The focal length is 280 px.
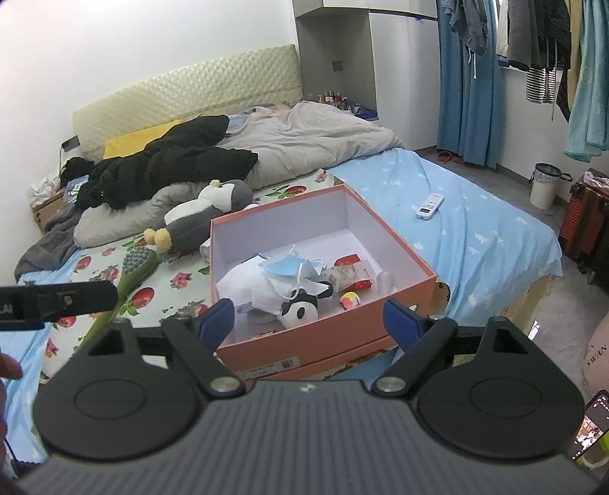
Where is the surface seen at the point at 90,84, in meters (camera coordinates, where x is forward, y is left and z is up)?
(1.423, 1.664, 1.148)

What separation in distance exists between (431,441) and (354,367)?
37.8cm

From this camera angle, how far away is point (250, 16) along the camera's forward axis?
1659mm

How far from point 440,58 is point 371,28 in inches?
29.88

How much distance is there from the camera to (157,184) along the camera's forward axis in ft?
2.77

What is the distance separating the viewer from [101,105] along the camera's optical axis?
149.7cm

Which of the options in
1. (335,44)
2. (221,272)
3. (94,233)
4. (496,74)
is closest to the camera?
(221,272)

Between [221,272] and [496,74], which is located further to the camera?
[496,74]

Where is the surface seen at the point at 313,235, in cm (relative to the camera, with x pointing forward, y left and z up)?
(66.7, -0.9, -0.1)

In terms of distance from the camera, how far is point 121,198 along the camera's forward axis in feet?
2.72

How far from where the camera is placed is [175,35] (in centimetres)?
153.7

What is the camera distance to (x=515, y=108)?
162.5 centimetres

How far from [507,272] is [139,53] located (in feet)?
7.99

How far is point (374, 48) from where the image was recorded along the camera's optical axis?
5.519 feet

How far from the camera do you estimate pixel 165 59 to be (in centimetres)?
160.1

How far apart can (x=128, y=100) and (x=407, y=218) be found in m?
2.04

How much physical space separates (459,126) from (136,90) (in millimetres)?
2650

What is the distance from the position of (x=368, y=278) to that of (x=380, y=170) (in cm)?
54.2

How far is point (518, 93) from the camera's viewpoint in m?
1.53

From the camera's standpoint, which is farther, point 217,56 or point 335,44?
point 335,44

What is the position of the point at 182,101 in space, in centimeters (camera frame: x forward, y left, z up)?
(176.6, 93.4, 98.4)

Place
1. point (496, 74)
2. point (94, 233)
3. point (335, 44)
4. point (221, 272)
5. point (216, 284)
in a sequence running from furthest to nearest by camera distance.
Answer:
point (335, 44) → point (496, 74) → point (94, 233) → point (221, 272) → point (216, 284)
